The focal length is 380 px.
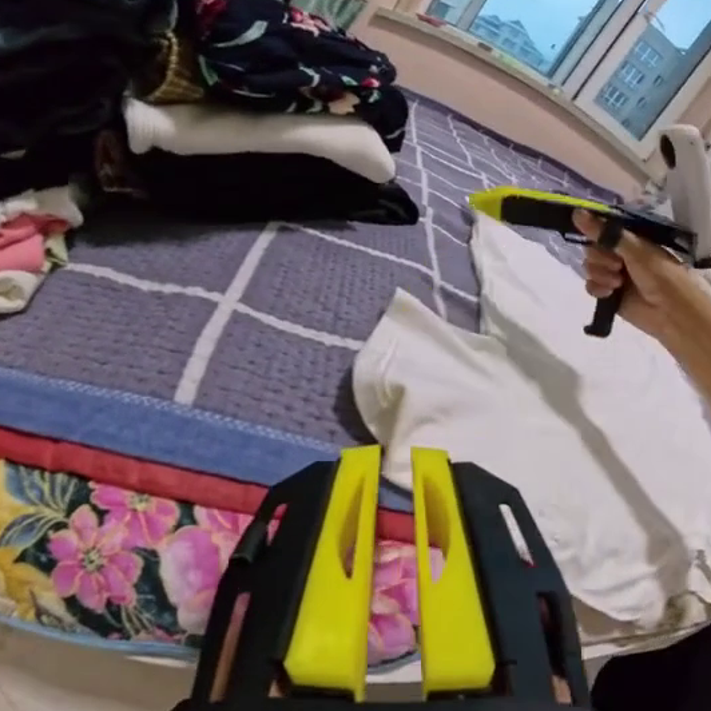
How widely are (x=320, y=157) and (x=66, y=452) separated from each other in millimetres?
424

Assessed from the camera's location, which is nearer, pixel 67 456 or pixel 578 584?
pixel 67 456

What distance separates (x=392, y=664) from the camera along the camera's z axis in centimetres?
22.7

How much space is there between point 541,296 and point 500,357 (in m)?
0.307

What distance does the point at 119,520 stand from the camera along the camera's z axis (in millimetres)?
204

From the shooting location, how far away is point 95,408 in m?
0.236

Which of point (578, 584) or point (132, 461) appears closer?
point (132, 461)

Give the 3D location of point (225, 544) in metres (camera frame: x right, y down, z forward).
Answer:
(-0.089, 0.119, 0.218)

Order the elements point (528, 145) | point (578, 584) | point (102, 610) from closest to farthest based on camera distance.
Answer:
point (102, 610) → point (578, 584) → point (528, 145)

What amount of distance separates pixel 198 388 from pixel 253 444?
0.209 feet

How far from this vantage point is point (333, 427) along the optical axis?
0.298 metres

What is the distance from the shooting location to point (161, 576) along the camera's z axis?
0.645 ft

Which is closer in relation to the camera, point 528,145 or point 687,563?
point 687,563

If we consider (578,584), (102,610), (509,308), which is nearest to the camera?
(102,610)

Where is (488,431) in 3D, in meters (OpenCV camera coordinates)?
(0.134, 0.073, 0.356)

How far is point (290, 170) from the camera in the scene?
455 millimetres

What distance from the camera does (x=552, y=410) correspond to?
1.429ft

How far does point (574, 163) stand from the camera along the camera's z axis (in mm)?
2278

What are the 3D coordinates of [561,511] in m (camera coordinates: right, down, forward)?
(0.212, 0.151, 0.322)

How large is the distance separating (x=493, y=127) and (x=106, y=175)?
2.539m

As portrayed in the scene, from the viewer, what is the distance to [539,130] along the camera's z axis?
7.087ft

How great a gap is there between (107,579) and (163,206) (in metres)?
0.403

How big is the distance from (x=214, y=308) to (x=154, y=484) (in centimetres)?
17.8
